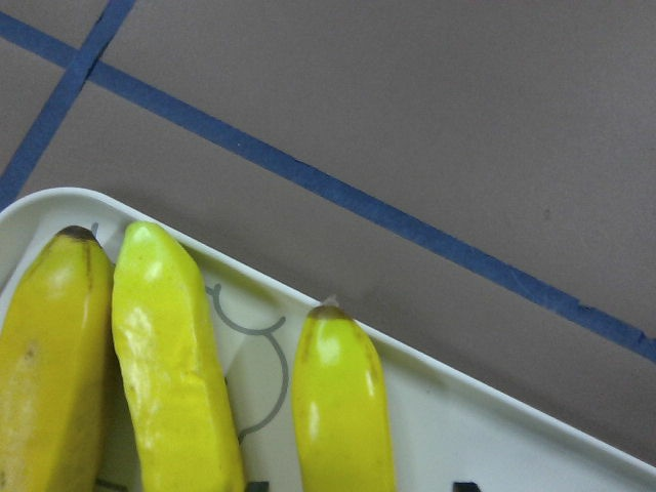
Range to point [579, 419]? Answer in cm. It's 20 centimetres away.
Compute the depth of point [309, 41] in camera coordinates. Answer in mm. About 207 millimetres.
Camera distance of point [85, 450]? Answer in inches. Approximately 6 inches.
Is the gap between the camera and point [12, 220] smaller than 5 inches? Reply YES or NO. NO
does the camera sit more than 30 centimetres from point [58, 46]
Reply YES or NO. NO
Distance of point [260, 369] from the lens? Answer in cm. I'd estimate 19 centimetres.
